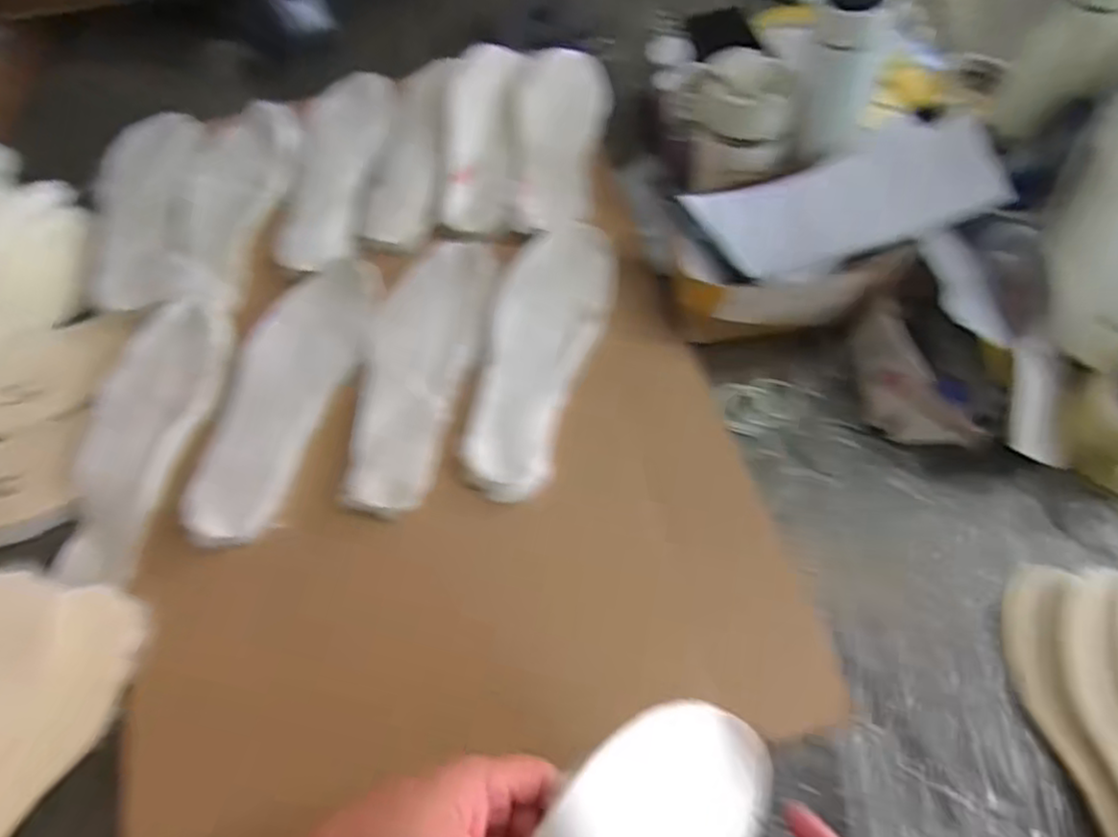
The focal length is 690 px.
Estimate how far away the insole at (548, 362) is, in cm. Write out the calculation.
Opposite edges: (583, 223), (491, 500)
Actual size: about 26.8 cm
Apparent size = sqrt((583 - 491)^2 + (500 - 223)^2) = 292 px
Distance = focal length * actual size / apparent size = 690 * 26.8 / 292 = 63.3 cm
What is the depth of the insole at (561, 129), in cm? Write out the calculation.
Opposite edges: (549, 48), (548, 230)
Actual size: about 19.8 cm
Apparent size = sqrt((549 - 548)^2 + (230 - 48)^2) = 182 px
Distance = focal length * actual size / apparent size = 690 * 19.8 / 182 = 75.1 cm
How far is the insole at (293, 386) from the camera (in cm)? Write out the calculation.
Opposite edges: (352, 260), (200, 546)
Actual size: about 28.7 cm
Apparent size = sqrt((352 - 200)^2 + (546 - 260)^2) = 324 px
Distance = focal length * actual size / apparent size = 690 * 28.7 / 324 = 61.1 cm
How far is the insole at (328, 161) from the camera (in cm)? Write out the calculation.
Opposite edges: (359, 72), (309, 272)
Actual size: about 22.2 cm
Apparent size = sqrt((359 - 309)^2 + (272 - 72)^2) = 206 px
Distance = focal length * actual size / apparent size = 690 * 22.2 / 206 = 74.4 cm
